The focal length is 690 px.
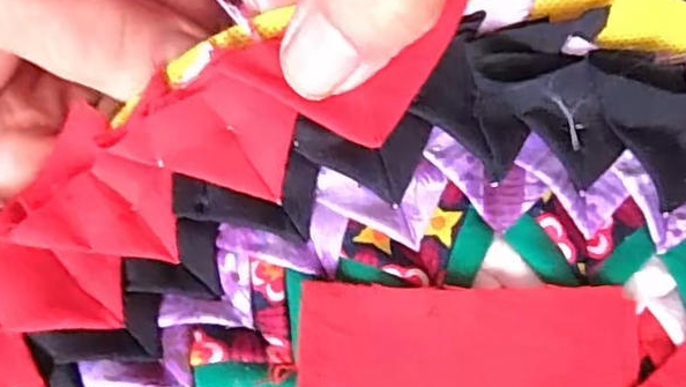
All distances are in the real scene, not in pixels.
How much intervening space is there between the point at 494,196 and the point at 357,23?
0.047 m

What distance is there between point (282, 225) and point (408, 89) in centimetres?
4.0

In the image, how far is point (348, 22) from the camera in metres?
0.135

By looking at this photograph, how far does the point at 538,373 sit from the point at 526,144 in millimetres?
51

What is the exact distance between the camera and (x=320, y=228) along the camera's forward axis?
151mm

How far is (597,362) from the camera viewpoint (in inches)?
5.46

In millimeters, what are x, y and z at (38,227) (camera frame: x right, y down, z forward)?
(-64, 8, 155)

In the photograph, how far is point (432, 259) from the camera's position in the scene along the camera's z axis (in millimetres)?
147

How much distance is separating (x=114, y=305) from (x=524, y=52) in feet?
0.340

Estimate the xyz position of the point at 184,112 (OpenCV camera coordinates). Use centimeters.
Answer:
(-3.3, -1.6, 15.5)

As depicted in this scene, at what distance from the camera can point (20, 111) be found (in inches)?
6.80

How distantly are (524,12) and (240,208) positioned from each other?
0.244 ft

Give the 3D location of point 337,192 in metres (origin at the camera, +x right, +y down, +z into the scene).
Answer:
(-0.001, 0.000, 0.151)

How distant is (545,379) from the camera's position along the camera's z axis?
0.139 metres

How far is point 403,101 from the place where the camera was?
0.146 metres

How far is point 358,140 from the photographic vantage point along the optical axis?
0.146 metres

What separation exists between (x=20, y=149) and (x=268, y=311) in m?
0.070

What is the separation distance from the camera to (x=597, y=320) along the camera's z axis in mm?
141
